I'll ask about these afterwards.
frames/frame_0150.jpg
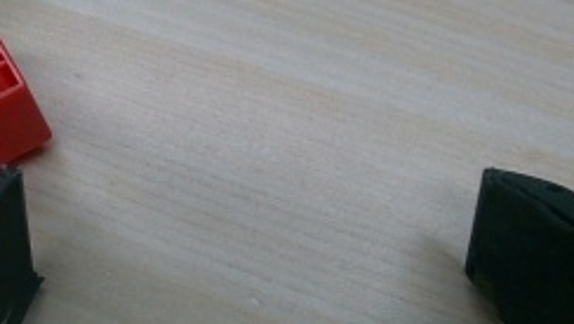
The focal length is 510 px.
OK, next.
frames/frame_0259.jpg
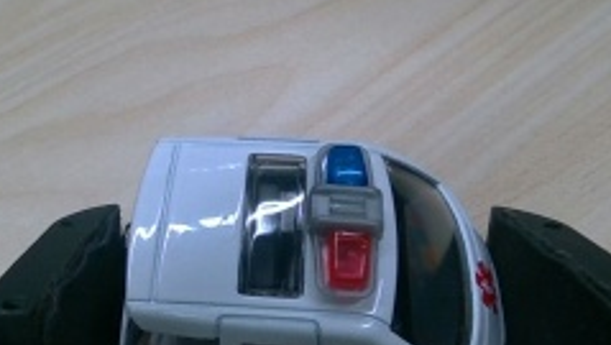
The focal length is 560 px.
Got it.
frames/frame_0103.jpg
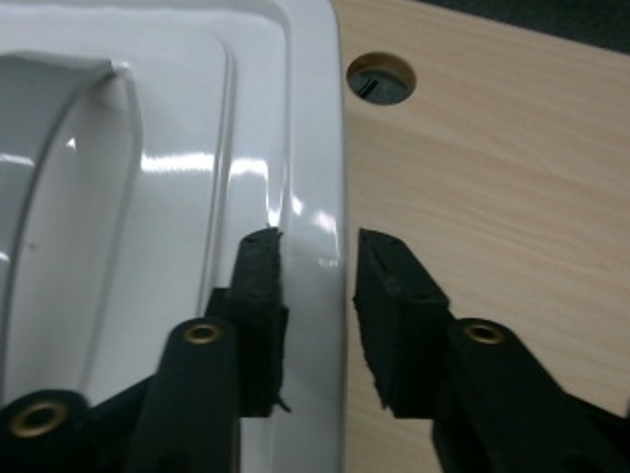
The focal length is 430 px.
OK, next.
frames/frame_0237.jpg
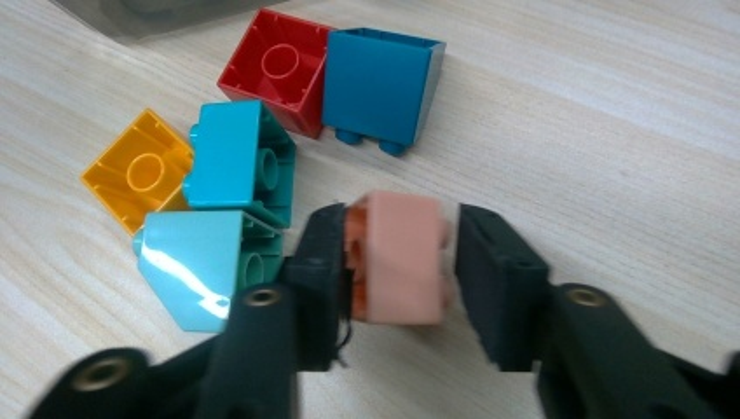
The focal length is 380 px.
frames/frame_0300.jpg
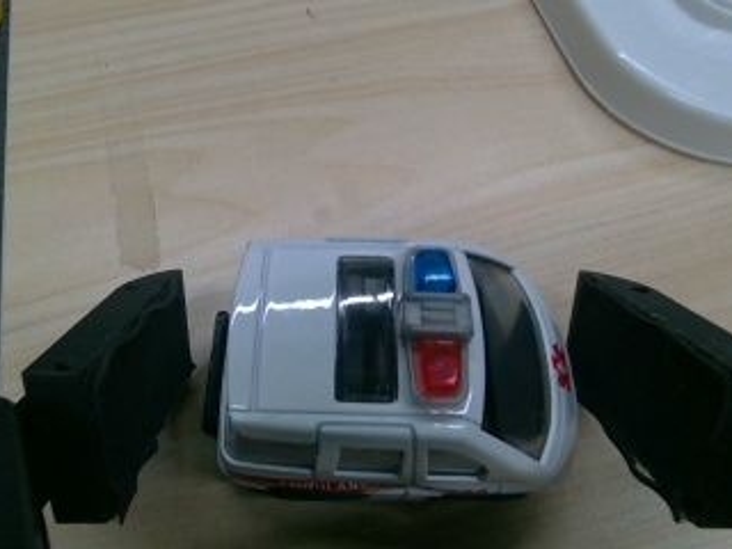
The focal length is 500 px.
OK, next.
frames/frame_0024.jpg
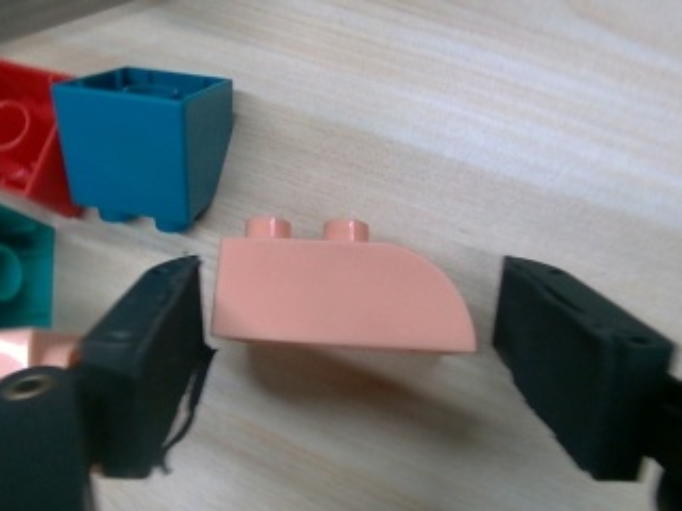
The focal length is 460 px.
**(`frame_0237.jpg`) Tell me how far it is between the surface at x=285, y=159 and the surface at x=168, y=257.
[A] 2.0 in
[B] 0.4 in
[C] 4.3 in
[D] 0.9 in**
A

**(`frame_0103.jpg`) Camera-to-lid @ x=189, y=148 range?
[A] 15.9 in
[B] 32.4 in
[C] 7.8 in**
C

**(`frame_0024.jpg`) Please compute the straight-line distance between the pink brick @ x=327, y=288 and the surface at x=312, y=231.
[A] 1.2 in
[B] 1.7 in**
B

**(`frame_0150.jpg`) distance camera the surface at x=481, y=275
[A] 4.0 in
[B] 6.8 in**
A

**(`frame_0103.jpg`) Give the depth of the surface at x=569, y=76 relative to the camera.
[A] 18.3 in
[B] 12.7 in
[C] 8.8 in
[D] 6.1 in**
B

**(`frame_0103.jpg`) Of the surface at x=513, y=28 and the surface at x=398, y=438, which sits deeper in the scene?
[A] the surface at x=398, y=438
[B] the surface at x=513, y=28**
B

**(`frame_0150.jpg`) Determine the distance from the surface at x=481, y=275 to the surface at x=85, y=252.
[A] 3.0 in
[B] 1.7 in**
A

